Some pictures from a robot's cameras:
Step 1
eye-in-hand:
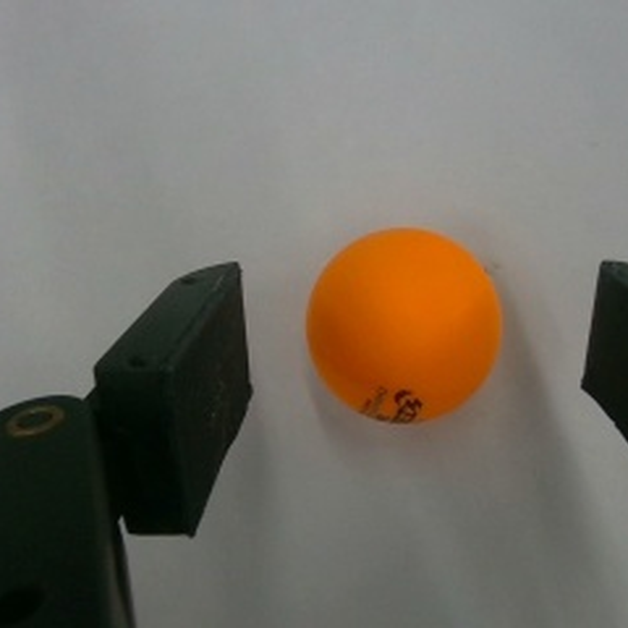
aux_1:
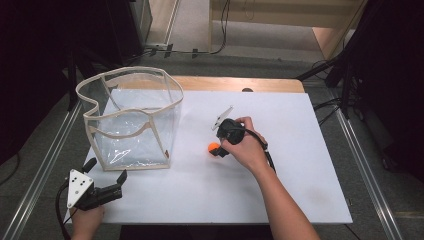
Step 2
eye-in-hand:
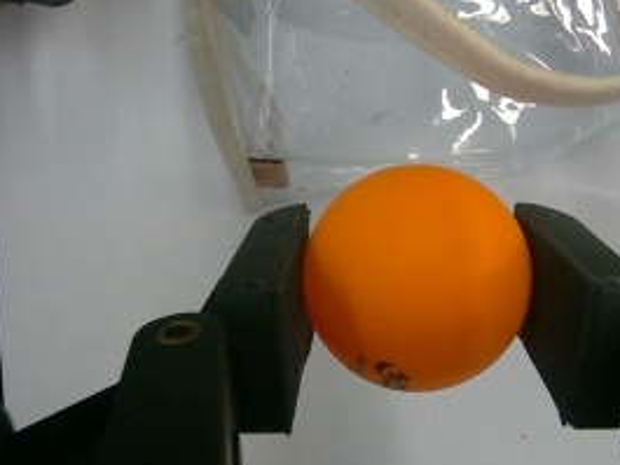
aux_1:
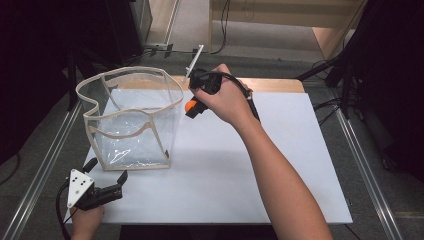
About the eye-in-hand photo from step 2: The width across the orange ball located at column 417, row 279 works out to 4.2 cm.
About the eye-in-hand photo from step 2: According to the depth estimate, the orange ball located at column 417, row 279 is 8.7 cm from the camera.
